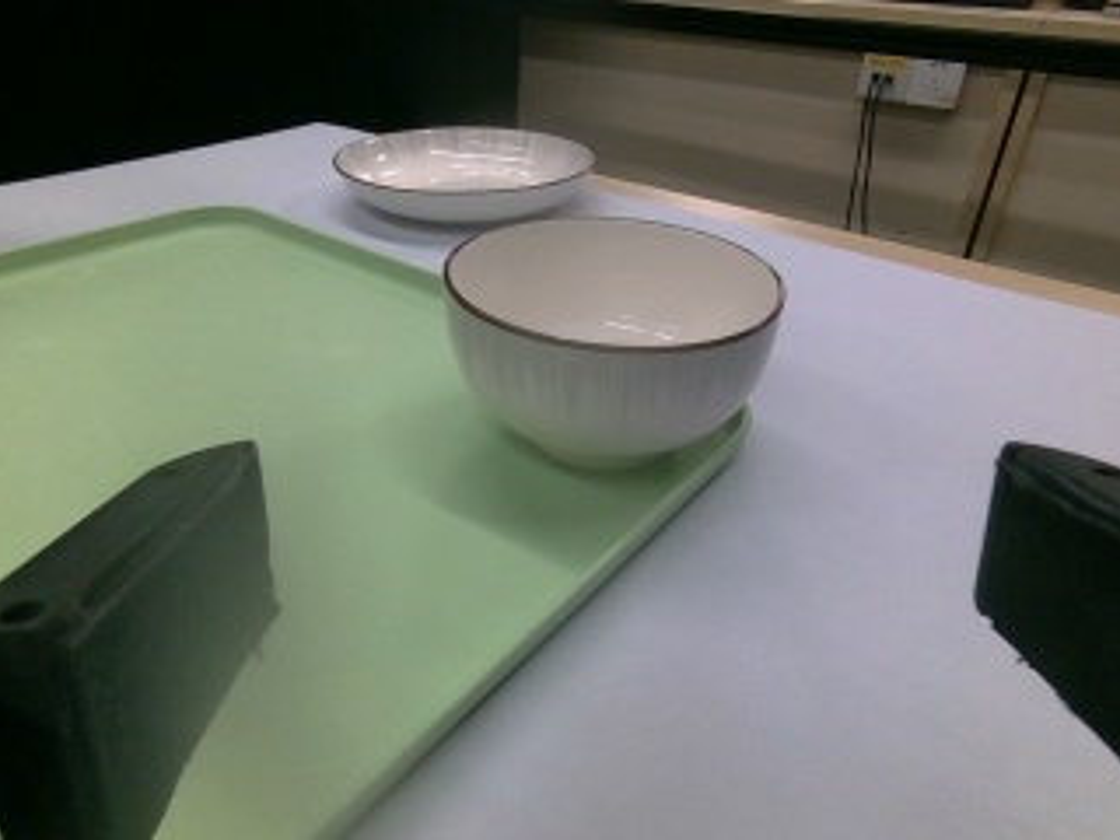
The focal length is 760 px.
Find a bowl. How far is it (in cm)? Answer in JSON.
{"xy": [614, 313], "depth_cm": 31.1}
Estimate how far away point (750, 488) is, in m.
0.268
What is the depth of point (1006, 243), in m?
1.422
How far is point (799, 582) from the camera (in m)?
0.230
